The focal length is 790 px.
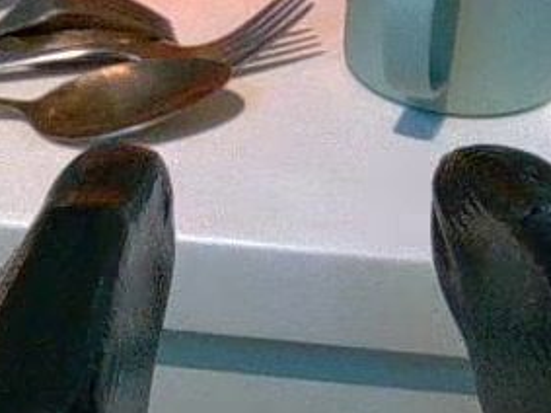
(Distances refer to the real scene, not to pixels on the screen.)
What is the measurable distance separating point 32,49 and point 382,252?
14.4 centimetres

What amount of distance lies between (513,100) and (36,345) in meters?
0.208

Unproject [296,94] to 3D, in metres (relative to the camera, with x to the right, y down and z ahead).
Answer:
(0.007, -0.037, 0.258)

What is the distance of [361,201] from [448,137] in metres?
0.042

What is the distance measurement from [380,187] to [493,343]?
0.441ft

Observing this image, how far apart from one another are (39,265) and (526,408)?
1.92 inches

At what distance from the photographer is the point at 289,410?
256 millimetres

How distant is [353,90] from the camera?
260 mm

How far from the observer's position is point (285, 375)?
0.803 ft

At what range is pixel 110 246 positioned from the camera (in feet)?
0.243

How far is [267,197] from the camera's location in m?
0.218

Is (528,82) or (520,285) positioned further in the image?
(528,82)

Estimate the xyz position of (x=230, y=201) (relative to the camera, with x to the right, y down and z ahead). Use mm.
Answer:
(-12, -2, 217)

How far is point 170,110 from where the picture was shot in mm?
235

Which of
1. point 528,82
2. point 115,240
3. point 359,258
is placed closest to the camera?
point 115,240

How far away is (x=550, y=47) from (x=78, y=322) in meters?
0.207

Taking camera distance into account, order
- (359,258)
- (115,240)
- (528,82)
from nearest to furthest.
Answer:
(115,240)
(359,258)
(528,82)

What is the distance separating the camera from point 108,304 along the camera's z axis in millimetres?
68

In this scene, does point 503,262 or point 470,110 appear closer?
point 503,262

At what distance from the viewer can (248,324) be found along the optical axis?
8.68 inches

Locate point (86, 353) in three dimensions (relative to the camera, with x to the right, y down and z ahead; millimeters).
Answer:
(-15, 12, 64)

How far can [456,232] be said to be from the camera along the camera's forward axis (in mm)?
97

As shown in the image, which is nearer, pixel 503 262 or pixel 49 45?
pixel 503 262
